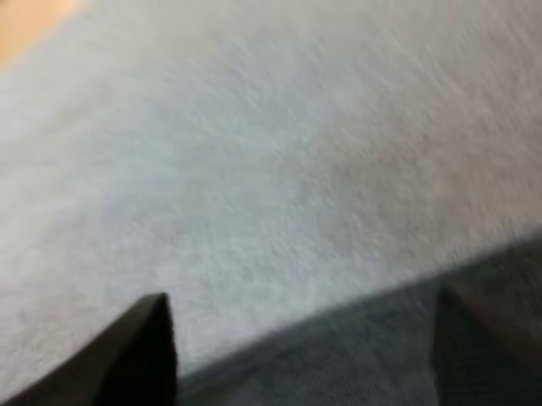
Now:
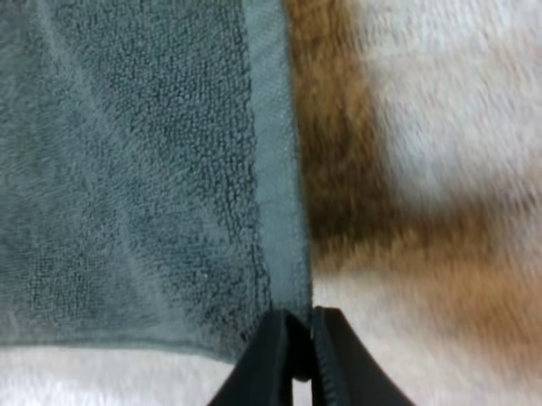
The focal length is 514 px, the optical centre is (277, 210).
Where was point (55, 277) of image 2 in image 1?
out of view
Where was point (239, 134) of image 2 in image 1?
out of view
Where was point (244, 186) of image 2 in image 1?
out of view
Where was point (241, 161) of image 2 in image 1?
out of view
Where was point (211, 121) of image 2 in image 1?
out of view
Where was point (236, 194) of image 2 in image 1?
out of view
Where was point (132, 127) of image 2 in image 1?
out of view
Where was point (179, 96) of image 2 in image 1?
out of view
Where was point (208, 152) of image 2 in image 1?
out of view
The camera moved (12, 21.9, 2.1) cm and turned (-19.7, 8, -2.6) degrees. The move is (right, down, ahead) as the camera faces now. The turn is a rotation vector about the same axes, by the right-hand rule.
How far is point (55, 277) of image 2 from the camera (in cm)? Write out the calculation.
Same point in image 1: out of view, so can't triangulate
Estimated depth ≈ 17.8 cm
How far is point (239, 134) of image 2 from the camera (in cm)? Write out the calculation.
Same point in image 1: out of view, so can't triangulate
Estimated depth ≈ 13.9 cm
